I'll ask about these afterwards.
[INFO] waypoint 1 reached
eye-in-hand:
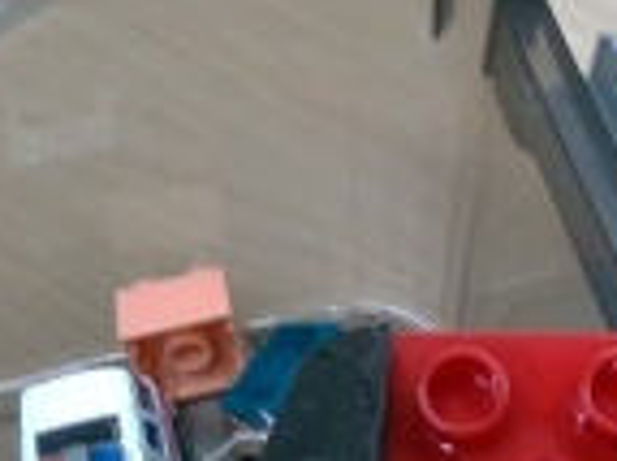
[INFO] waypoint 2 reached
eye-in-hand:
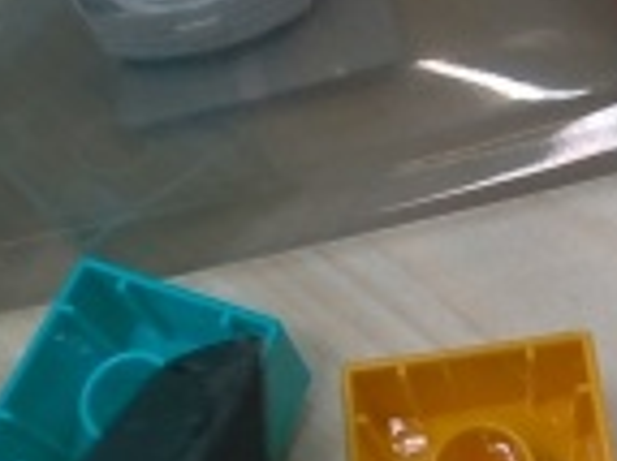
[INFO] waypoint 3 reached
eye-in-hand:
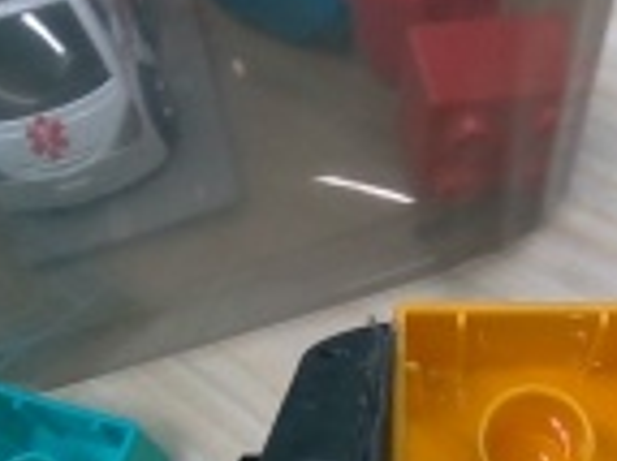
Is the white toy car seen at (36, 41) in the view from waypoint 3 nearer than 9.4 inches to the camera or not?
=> Yes.
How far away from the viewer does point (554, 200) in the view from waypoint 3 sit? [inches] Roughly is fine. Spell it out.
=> Seven inches.
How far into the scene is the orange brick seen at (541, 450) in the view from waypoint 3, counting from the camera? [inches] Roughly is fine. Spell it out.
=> Four inches.
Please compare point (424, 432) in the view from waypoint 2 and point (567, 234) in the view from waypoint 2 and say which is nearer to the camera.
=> Point (424, 432) in the view from waypoint 2.
